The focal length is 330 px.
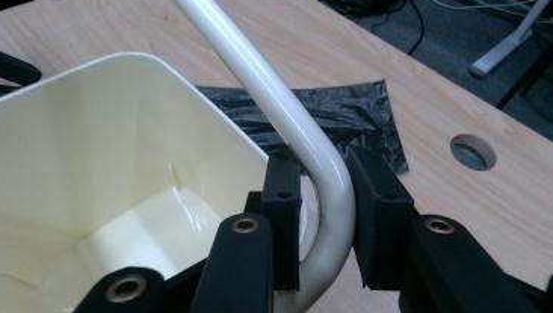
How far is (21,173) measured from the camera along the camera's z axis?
0.660 ft

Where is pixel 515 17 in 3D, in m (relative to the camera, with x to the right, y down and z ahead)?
(1.227, -0.713, 1.627)

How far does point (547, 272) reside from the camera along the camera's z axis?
0.272 m

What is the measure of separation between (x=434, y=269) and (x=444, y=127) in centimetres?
35.0

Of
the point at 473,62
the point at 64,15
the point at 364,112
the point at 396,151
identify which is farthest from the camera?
the point at 473,62

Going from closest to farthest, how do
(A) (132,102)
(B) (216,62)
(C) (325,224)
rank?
(C) (325,224), (A) (132,102), (B) (216,62)

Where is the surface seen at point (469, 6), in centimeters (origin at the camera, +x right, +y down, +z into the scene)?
(101.9, -79.2, 169.2)

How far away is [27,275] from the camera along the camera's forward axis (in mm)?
240

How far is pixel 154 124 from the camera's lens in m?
0.235

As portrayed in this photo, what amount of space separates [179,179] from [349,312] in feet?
0.582

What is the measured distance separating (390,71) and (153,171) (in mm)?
310

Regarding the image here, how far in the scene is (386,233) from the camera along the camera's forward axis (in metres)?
0.076

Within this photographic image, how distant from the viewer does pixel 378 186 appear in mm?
79

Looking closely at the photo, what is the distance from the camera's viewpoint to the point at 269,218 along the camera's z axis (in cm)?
7.6

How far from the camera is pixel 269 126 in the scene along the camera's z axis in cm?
35.3

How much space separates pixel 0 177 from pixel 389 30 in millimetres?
1615

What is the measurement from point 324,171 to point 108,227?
24.9cm

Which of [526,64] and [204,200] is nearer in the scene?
[204,200]

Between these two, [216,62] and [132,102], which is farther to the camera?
[216,62]

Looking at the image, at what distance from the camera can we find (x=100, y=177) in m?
0.244

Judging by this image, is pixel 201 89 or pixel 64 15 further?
pixel 64 15

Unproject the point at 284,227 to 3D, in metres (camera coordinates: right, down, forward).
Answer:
(0.002, 0.016, 0.076)

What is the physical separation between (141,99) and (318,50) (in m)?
0.277
